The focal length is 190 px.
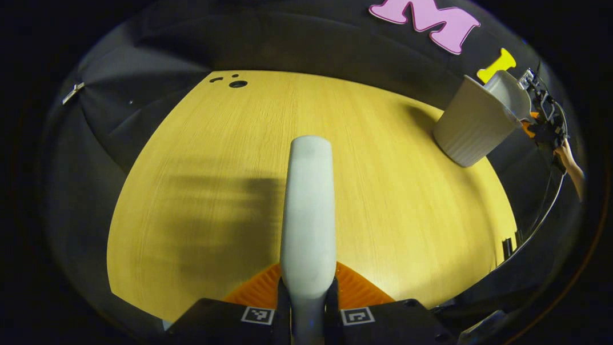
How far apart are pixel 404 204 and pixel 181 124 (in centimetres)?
47.1

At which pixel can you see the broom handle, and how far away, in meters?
(309, 211), 0.116 meters

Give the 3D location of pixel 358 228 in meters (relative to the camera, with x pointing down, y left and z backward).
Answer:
(0.089, -0.074, -0.239)

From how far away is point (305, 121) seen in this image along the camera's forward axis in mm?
362

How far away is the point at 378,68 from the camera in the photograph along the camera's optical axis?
46.2 centimetres

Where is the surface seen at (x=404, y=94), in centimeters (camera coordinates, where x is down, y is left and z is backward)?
(-33.2, -36.0, -55.1)

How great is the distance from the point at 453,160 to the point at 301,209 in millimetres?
488

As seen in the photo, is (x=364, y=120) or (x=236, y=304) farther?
(x=364, y=120)

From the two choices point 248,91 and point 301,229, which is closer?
point 301,229

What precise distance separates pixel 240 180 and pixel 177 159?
0.435ft

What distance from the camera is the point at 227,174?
0.853 ft

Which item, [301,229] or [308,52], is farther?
[308,52]

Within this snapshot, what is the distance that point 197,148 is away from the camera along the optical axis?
0.919 ft

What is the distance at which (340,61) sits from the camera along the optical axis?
1.511ft

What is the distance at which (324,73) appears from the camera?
0.509 m

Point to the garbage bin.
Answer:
(474, 125)

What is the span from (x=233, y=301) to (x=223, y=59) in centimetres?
65.1

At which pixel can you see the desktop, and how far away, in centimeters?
(197, 160), 26.6 centimeters

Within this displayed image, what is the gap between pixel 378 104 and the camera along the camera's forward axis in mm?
468

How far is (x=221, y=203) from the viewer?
9.09 inches
